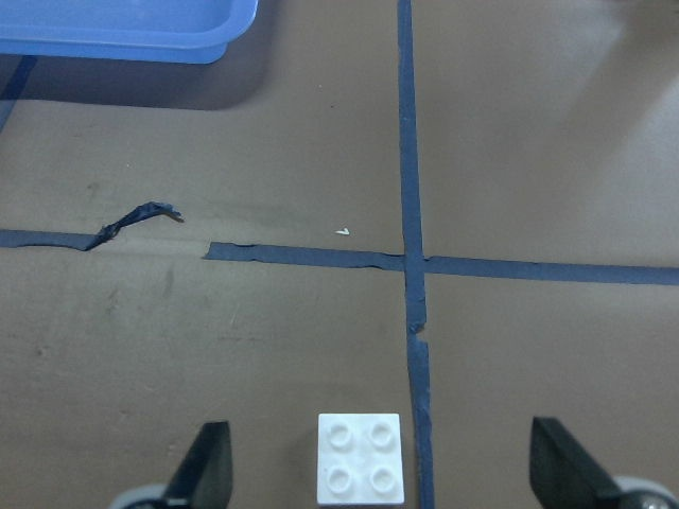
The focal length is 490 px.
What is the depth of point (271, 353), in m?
0.224
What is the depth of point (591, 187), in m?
0.281
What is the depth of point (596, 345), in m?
0.234
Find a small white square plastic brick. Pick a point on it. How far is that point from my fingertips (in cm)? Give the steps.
Where the fingertips would meet: pixel (377, 432), depth: about 16.0 cm
Small white square plastic brick: pixel (359, 444), depth: about 18.6 cm
Forward = object depth - fingertip depth = 18.6 - 16.0 = 2.6 cm
Right of the fingertips: about -0.5 cm
Down from the fingertips: about 1.4 cm
Total distance = sqrt(forward^2 + right^2 + down^2) = sqrt(2.6^2 + (-0.5)^2 + 1.4^2) = 3.0 cm
